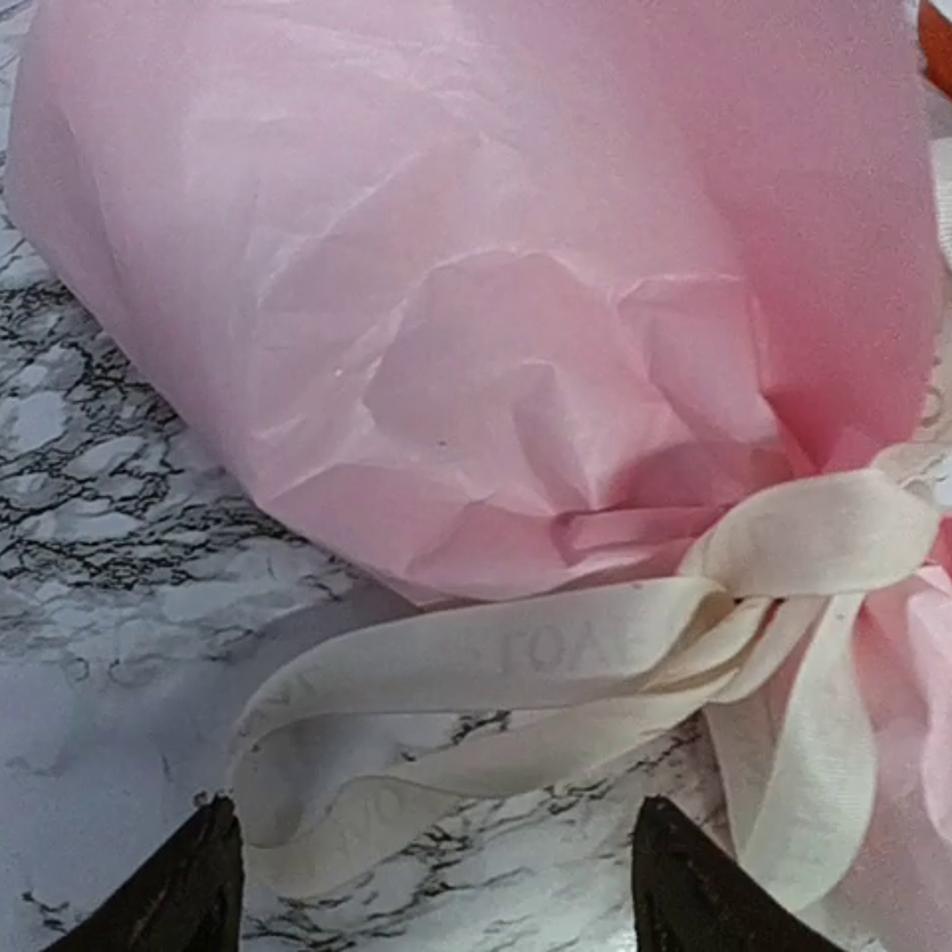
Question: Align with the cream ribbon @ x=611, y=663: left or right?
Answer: Right.

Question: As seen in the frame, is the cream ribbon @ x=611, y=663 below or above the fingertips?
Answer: Above.

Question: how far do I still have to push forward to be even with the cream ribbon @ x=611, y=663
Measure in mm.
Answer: 36 millimeters.

